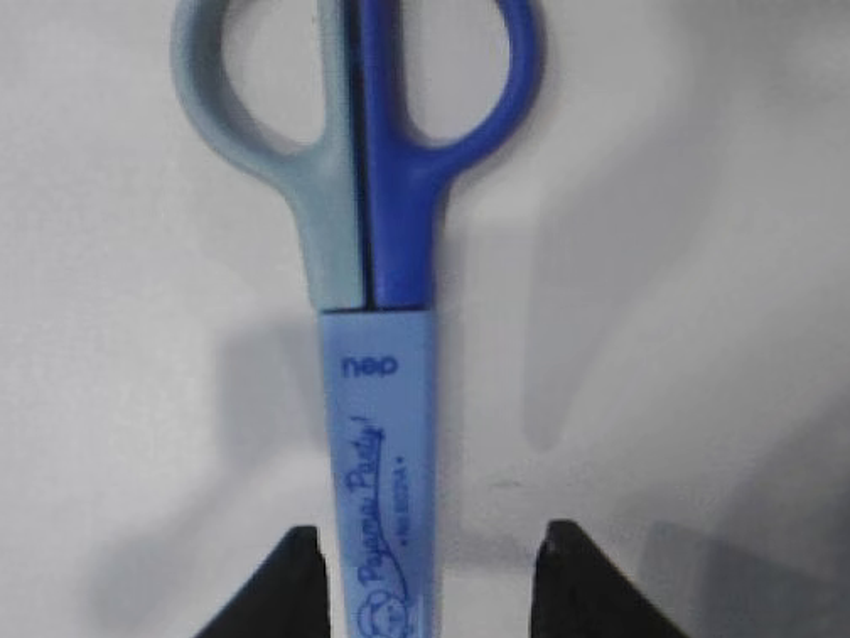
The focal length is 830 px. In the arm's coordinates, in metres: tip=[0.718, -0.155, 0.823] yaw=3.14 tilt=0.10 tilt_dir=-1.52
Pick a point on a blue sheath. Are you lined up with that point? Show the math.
Blue sheath: pixel (376, 353)
Where the gripper would land: (426, 494)
Error right in the picture ≈ -0.007 m
Error up in the picture ≈ 0.024 m
Picture right, in the arm's axes = (cos(yaw), sin(yaw)) = (cos(3.14), sin(3.14)) = (-1.000, 0.002)
Picture up, in the arm's axes = (-sin(yaw), cos(yaw)) = (-0.002, -1.000)
Move = error right * picture right + error up * picture up = -0.007 * (-1.000, 0.002) + 0.024 * (-0.002, -1.000) = (0.007, -0.024) m
Goal = tip + move = (0.718, -0.155) + (0.007, -0.024) = (0.725, -0.179) m
Length of the move = sqrt(0.007^2 + (-0.024)^2) = 0.025 m
Lined up (within 0.02 m)? 0.025 >= 0.02, so no
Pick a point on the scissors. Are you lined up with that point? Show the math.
Scissors: pixel (361, 189)
Where the gripper would land: (426, 494)
Error right in the picture ≈ -0.010 m
Error up in the picture ≈ 0.048 m
Picture right, in the arm's axes = (cos(yaw), sin(yaw)) = (cos(3.14), sin(3.14)) = (-1.000, 0.002)
Picture up, in the arm's axes = (-sin(yaw), cos(yaw)) = (-0.002, -1.000)
Move = error right * picture right + error up * picture up = -0.010 * (-1.000, 0.002) + 0.048 * (-0.002, -1.000) = (0.010, -0.048) m
Goal = tip + move = (0.718, -0.155) + (0.010, -0.048) = (0.728, -0.203) m
Length of the move = sqrt(0.010^2 + (-0.048)^2) = 0.049 m
Lined up (within 0.02 m)? 0.049 >= 0.02, so no
